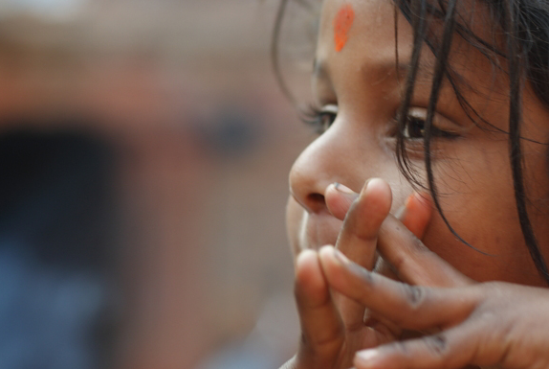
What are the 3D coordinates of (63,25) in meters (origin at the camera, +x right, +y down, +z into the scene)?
(-1.74, -1.31, 6.12)

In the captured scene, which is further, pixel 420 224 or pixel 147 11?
pixel 147 11

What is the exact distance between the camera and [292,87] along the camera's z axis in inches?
248

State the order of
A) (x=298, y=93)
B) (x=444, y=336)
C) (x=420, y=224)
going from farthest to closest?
(x=298, y=93) > (x=420, y=224) > (x=444, y=336)

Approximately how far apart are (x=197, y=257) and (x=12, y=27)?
2463 millimetres

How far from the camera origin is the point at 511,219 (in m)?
1.10

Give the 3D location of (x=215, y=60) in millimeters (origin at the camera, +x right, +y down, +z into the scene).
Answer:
(-510, -1070, 6457)

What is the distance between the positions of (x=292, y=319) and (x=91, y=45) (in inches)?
113

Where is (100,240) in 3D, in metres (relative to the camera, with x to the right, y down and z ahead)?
(-1.55, 0.50, 6.68)

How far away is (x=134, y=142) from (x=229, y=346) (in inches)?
76.1

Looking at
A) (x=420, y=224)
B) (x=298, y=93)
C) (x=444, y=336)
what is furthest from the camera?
(x=298, y=93)

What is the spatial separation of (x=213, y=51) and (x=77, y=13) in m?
1.17

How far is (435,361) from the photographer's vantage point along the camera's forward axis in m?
0.79

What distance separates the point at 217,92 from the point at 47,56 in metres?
1.45

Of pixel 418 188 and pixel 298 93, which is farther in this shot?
pixel 298 93

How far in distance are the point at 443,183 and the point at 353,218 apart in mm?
212

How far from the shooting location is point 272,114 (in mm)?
6514

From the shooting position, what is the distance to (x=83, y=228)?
6.70 m

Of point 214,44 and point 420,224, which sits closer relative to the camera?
point 420,224

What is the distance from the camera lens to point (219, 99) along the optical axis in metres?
6.49

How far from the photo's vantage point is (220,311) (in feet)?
21.7

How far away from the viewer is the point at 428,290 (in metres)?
0.83

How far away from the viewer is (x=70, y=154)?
22.7 feet
